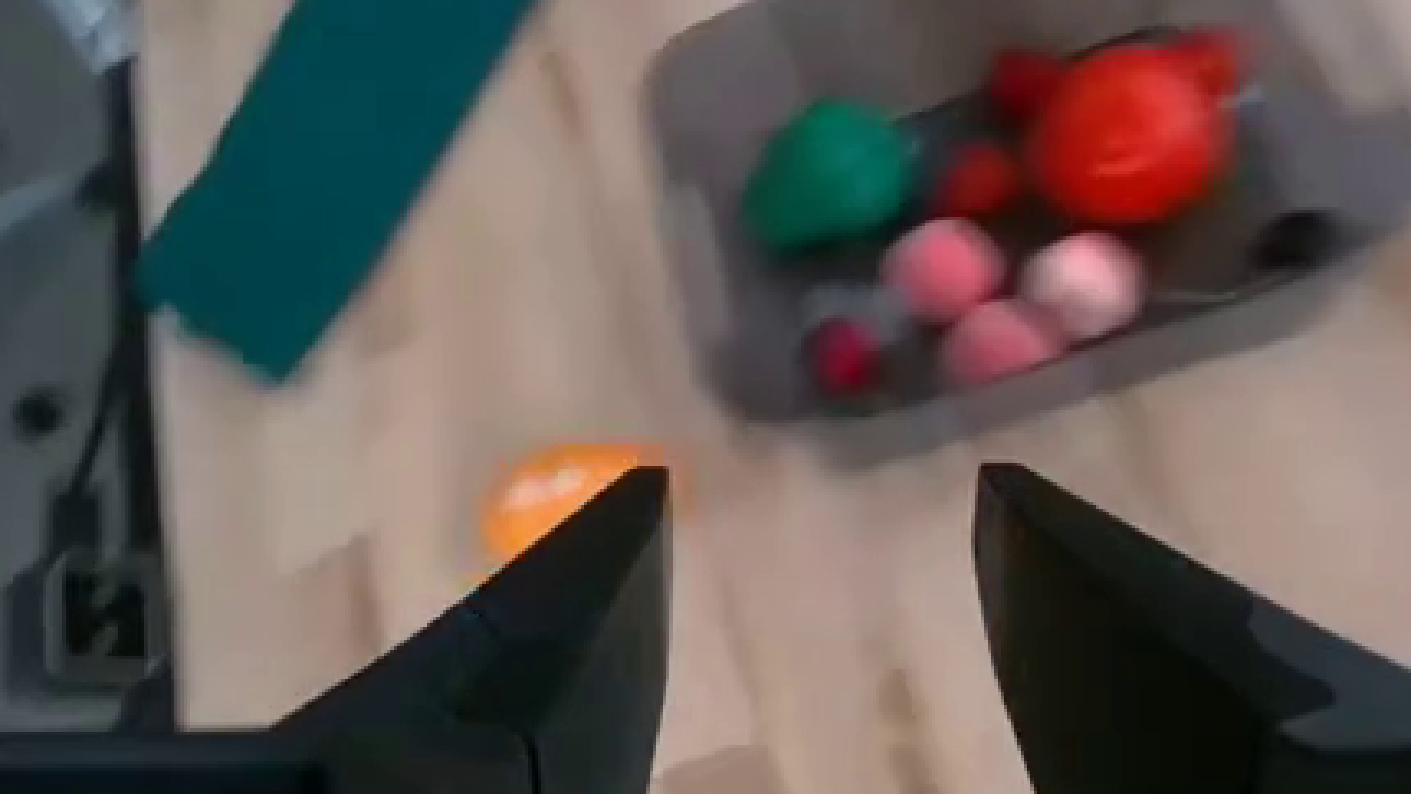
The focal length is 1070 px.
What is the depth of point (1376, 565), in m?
0.298
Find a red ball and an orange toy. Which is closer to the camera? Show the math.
Red ball: at (1127, 142), depth ≈ 32.1 cm
Orange toy: at (566, 474), depth ≈ 35.5 cm
Comparison: 32.1 < 35.5
Closer to the camera: red ball
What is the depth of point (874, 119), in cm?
35.7
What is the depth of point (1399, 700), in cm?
6.0
